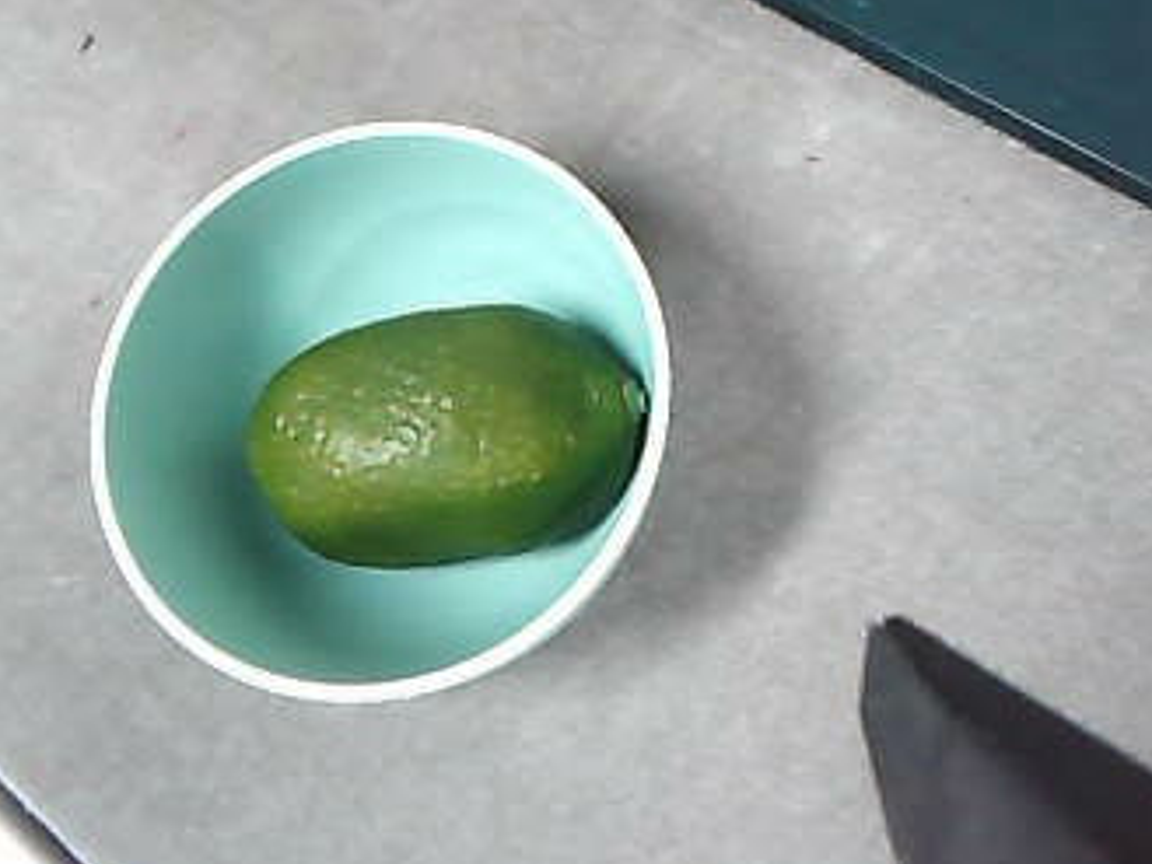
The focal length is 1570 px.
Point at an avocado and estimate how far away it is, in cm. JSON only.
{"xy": [442, 428], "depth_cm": 31.1}
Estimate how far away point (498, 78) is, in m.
0.39
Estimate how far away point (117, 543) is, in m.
0.31
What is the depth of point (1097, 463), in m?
0.32
